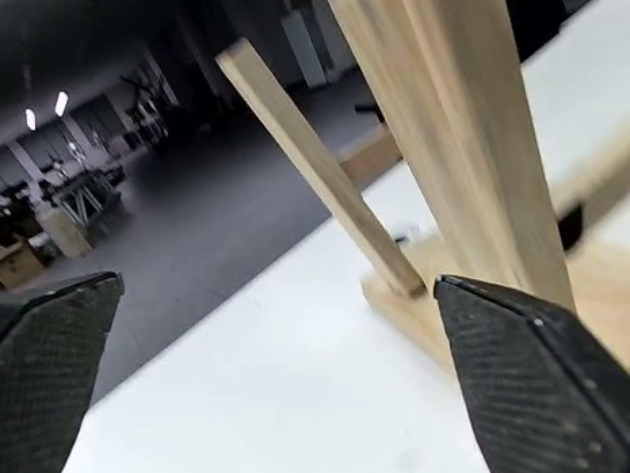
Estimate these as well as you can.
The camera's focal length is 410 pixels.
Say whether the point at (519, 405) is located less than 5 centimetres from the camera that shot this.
no
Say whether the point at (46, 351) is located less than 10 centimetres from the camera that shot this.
yes
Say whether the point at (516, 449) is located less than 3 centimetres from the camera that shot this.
no
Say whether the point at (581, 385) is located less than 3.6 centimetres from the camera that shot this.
no
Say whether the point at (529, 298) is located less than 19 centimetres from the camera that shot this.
yes
